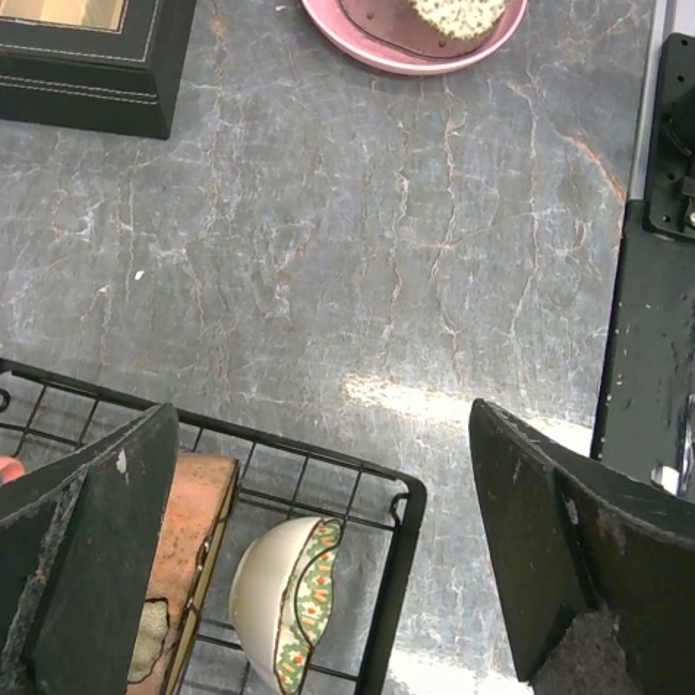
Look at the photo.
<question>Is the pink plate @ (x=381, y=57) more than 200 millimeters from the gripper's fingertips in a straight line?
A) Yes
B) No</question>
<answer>A</answer>
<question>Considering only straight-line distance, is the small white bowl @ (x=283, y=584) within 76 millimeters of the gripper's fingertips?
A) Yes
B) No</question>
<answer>B</answer>
